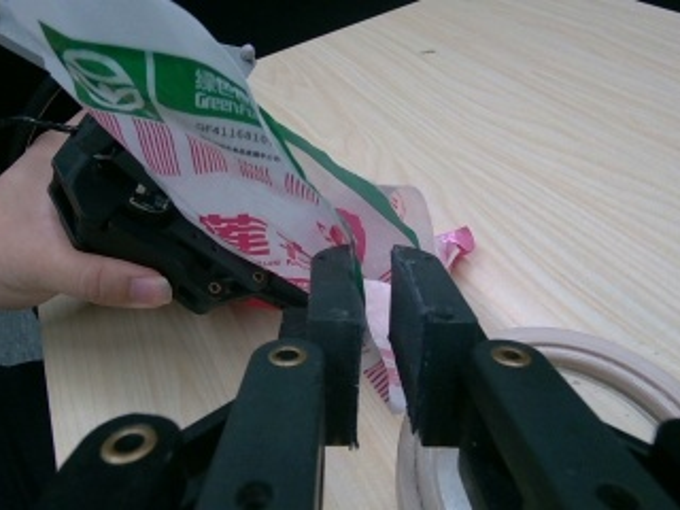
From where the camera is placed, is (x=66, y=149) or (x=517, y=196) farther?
(x=517, y=196)

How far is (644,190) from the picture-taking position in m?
0.291

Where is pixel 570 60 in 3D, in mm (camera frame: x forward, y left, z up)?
(404, -201, 170)

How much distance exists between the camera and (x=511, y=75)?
1.310 feet

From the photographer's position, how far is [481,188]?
30.8 cm

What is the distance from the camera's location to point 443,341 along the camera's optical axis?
3.01 inches

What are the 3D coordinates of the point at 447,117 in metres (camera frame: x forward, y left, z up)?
(0.367, -0.085, 0.108)

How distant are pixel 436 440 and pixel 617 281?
0.214 m

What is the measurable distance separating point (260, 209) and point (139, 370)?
149 mm

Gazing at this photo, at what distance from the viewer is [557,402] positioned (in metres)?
0.062

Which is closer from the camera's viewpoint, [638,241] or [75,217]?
[75,217]

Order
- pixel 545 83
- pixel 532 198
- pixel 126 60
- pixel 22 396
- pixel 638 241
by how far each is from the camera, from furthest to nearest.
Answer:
pixel 545 83 → pixel 22 396 → pixel 532 198 → pixel 638 241 → pixel 126 60

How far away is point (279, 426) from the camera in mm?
57

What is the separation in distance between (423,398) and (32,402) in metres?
0.350

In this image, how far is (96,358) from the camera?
252 millimetres

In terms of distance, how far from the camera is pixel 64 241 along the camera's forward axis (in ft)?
0.641

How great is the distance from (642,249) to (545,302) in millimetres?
70
